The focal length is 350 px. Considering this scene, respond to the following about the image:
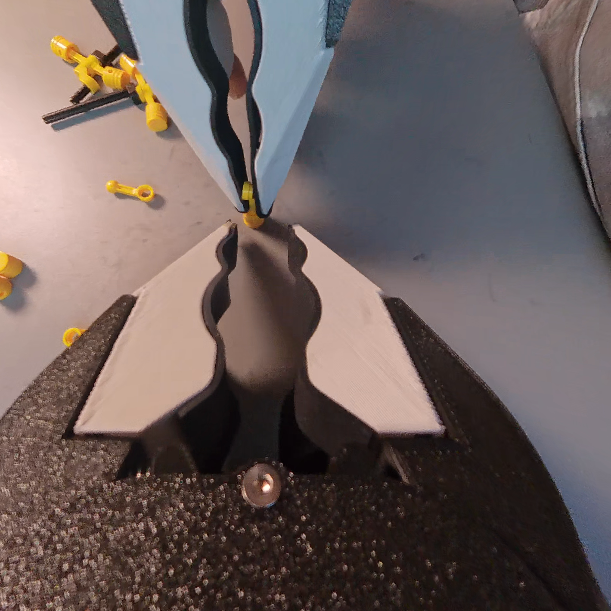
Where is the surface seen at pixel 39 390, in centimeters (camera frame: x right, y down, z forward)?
(-5.4, 1.7, 6.7)

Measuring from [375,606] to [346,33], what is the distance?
0.232 metres

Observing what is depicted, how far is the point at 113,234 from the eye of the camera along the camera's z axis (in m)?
0.148

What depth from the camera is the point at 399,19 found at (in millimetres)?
186

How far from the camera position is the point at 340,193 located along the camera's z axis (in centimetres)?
16.4

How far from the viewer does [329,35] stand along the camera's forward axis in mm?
91

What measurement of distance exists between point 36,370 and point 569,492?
0.697 feet

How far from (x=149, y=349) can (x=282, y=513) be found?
45 millimetres

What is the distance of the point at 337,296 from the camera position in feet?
0.323

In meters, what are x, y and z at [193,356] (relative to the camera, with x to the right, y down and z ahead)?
(-0.026, 0.011, 0.078)

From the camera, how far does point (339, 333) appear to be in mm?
87

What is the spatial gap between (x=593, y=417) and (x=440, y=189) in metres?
0.111

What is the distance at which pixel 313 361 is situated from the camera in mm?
80

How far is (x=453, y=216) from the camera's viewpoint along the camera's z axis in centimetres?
16.8

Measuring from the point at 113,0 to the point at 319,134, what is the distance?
0.104 meters

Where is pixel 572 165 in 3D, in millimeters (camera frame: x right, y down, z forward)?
(130, -70, 179)

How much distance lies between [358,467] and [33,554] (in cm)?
4.7

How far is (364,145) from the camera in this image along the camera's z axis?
0.557 feet
